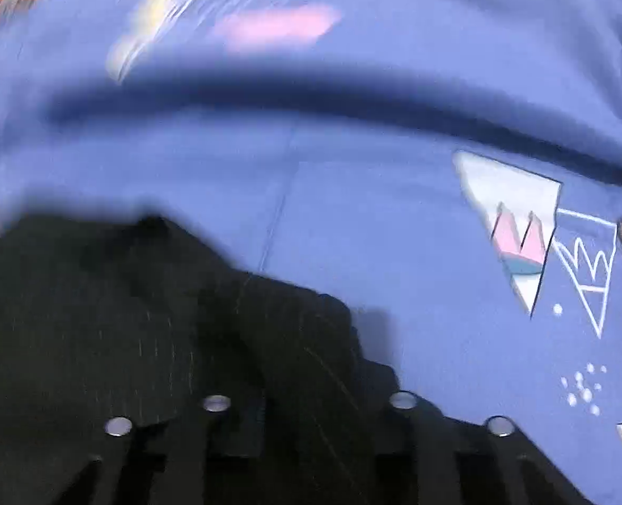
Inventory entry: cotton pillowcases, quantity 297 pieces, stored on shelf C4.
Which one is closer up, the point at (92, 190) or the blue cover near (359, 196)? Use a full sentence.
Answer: Depth-wise, of the point at (92, 190) and the blue cover near (359, 196), the nearer is the blue cover near (359, 196).
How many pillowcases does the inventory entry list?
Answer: The entry lists 297 pieces.
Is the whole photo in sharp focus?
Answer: No, parts of it are blurry, especially towards the top.
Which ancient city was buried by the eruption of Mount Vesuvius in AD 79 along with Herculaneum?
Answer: Pompeii was buried by that eruption.
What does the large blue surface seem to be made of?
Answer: Fabric
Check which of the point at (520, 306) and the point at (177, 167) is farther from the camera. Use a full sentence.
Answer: Comparing the point at (177, 167) and the point at (520, 306), the more distant object is the point at (177, 167).
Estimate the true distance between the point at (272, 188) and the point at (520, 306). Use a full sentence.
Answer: The distance from the point at (272, 188) to the point at (520, 306) is 147 millimeters.
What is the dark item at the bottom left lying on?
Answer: It appears to be lying on the blue printed fabric.
